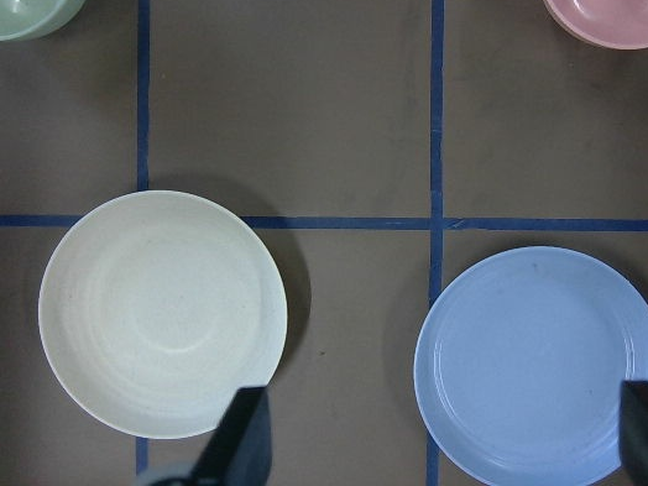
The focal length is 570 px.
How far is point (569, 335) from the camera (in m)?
0.479
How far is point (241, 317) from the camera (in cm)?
47.5
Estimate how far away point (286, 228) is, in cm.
48.3
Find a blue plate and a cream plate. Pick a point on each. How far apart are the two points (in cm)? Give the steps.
Blue plate: at (538, 364), depth ≈ 48.0 cm
Cream plate: at (162, 313), depth ≈ 47.7 cm
Difference in the image plane ≈ 31.6 cm
Depth difference = 48.0 - 47.7 = 0.3 cm
Total distance = √(difference in the image plane² + depth difference²) = √(31.6² + 0.3²) = 31.6 cm
